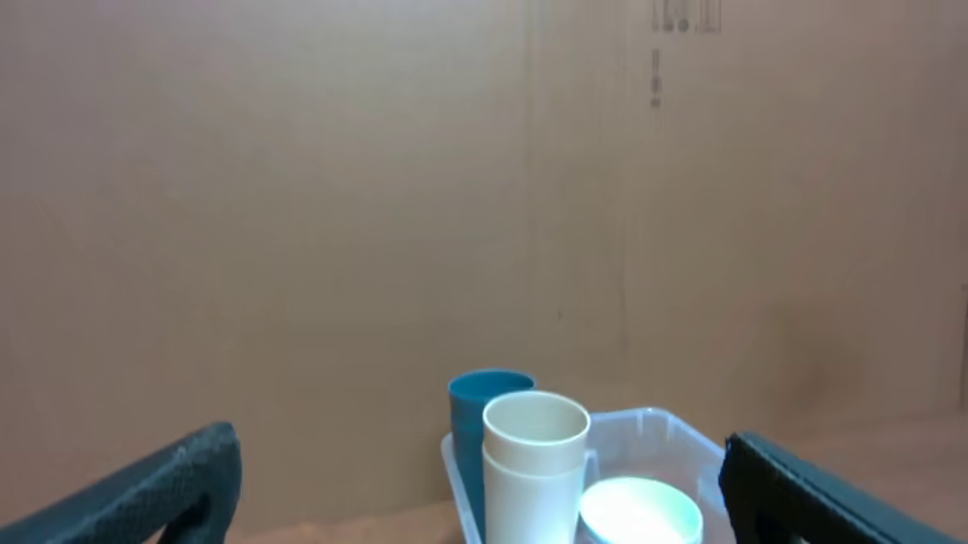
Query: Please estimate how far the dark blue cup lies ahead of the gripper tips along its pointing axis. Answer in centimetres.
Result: 28.3 cm.
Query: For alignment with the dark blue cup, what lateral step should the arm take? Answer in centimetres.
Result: Left by 1.6 cm.
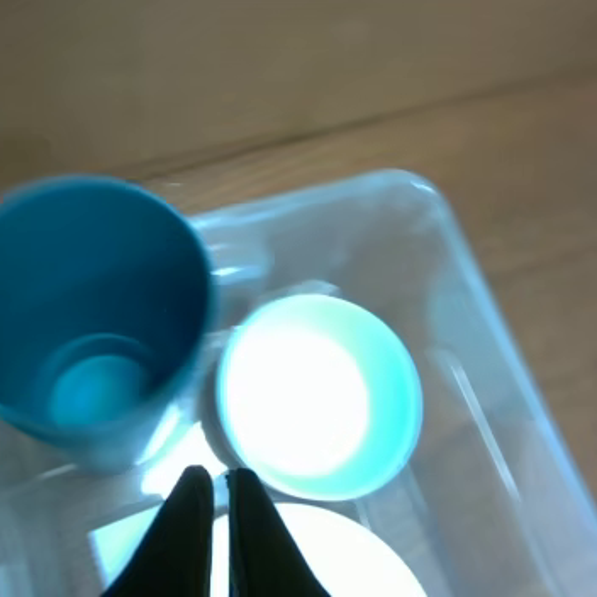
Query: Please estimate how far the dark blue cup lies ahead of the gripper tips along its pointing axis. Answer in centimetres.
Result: 12.8 cm.
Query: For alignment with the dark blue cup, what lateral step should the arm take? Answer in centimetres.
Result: Left by 7.0 cm.
